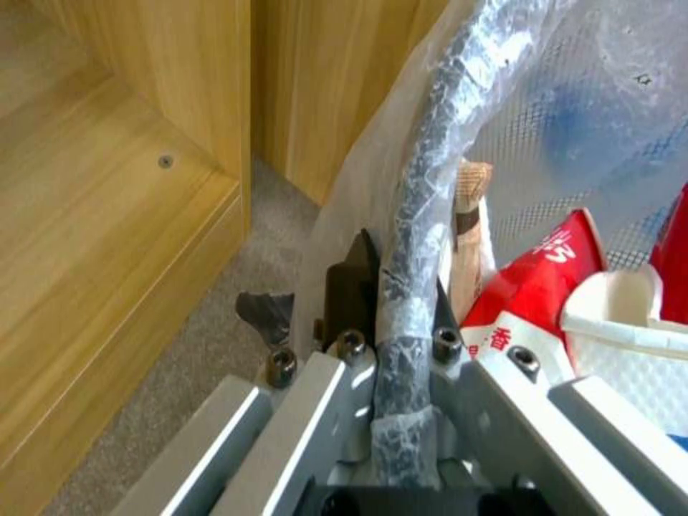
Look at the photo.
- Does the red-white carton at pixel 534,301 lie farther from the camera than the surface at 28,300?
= no
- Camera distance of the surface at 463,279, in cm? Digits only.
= 18.0
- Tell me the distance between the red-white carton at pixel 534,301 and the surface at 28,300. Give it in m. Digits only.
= 0.364
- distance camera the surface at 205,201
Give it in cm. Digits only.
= 35.0
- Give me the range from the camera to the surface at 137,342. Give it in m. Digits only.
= 0.319
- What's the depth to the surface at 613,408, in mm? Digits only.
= 77
